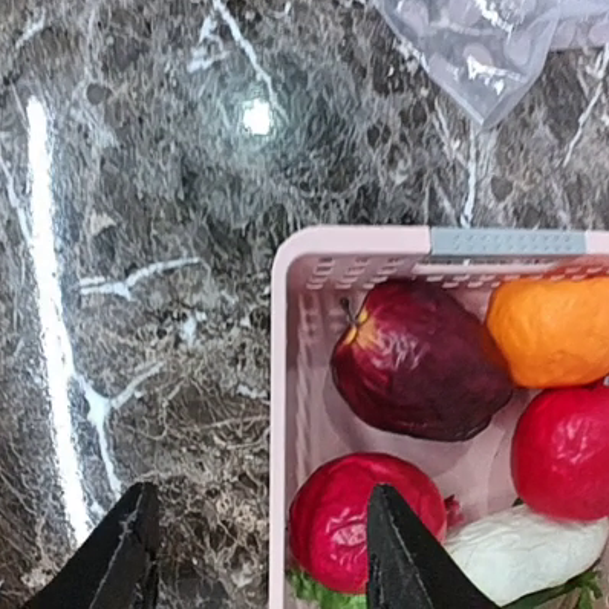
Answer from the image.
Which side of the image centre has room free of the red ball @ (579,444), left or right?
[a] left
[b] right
a
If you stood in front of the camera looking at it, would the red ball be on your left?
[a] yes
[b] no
a
